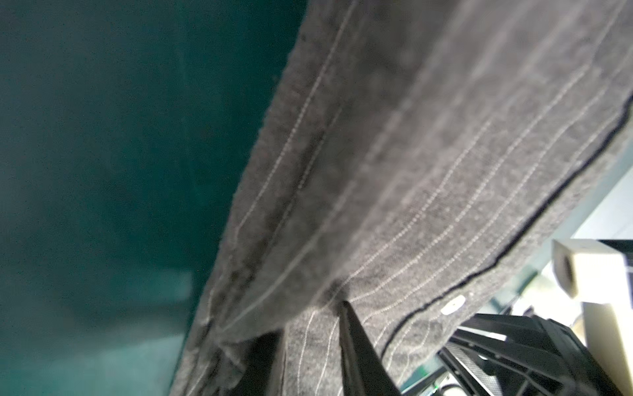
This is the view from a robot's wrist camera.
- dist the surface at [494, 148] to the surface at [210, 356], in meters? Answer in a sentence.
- From the surface at [494, 148] to the surface at [210, 356] it is 0.122 meters.
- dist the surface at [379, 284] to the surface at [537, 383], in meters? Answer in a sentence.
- From the surface at [379, 284] to the surface at [537, 383] it is 0.170 meters.
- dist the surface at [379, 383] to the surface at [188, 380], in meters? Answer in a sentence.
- From the surface at [379, 383] to the surface at [188, 380] it is 0.084 meters.
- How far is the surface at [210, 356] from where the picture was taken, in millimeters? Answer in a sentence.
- The range from the camera to the surface at [210, 356] is 89 millimeters.
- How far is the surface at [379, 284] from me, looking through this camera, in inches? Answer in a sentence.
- The distance between the lens and the surface at [379, 284] is 3.5 inches.
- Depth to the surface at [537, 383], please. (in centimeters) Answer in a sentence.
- The distance from the camera to the surface at [537, 383] is 15.4 centimeters.
